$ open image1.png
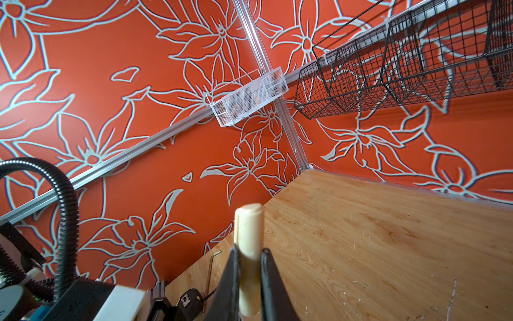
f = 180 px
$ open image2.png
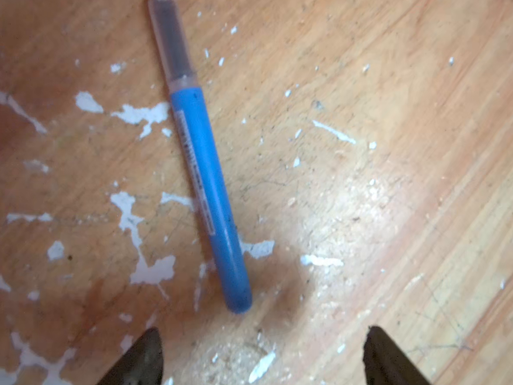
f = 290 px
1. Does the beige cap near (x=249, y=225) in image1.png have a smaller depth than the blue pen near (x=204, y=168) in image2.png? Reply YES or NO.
YES
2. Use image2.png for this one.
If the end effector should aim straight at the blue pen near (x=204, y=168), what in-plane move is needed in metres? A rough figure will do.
left 0.02, up 0.04
